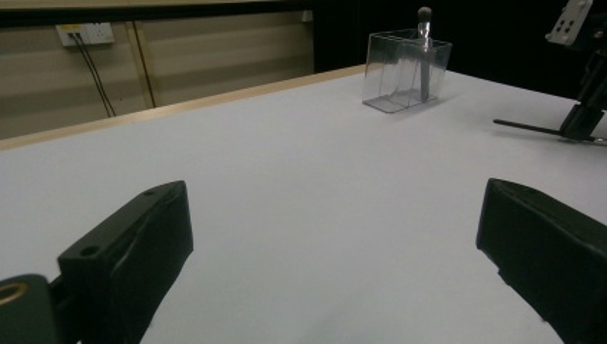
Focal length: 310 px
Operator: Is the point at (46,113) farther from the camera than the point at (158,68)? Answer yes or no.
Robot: No
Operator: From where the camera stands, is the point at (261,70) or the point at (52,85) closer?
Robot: That's the point at (52,85).
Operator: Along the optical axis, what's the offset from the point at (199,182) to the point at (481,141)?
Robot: Roughly 0.086 m farther from the camera.
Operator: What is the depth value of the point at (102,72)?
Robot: It's roughly 1.243 m from the lens.
